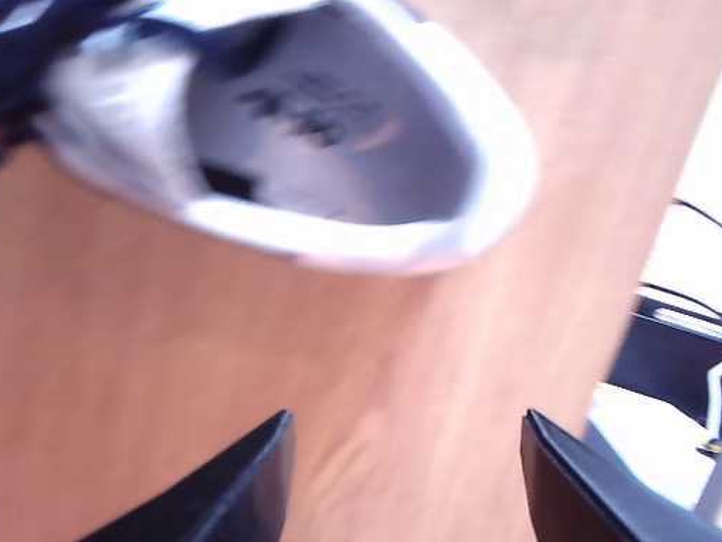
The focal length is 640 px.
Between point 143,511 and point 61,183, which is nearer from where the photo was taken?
point 143,511

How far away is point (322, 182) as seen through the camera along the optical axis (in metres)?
0.25

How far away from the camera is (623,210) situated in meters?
0.26

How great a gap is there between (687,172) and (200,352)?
8.45 inches

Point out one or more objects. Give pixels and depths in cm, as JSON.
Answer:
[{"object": "desk", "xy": [149, 422], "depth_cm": 28.6}]

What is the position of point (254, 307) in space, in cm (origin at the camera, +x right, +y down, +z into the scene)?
(-4.5, 1.5, 27.5)

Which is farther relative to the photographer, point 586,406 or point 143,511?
point 586,406

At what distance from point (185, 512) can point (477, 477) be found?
21.6cm

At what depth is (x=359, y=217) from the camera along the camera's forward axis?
0.25 meters

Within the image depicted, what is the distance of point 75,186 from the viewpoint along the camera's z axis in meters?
0.27

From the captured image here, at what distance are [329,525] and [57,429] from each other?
127 mm

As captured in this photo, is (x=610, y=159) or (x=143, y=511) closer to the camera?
(x=143, y=511)

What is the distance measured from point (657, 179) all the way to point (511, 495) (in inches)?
5.91

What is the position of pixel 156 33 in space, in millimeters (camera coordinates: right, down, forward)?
(-58, -68, 190)

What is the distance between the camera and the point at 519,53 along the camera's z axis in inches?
9.92

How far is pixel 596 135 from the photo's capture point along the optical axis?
255mm

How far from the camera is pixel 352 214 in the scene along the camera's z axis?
25.2cm

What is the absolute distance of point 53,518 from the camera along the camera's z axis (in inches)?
11.67
